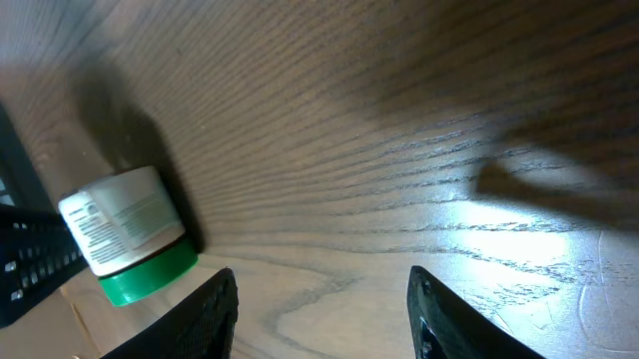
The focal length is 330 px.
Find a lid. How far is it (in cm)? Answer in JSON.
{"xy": [130, 285], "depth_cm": 22.2}
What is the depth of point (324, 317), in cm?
18.8
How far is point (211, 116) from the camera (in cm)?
18.9
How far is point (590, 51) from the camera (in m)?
0.081
